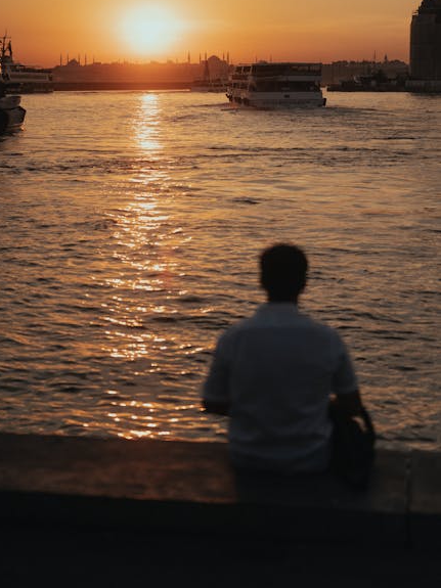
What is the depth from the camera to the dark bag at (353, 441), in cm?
448.8
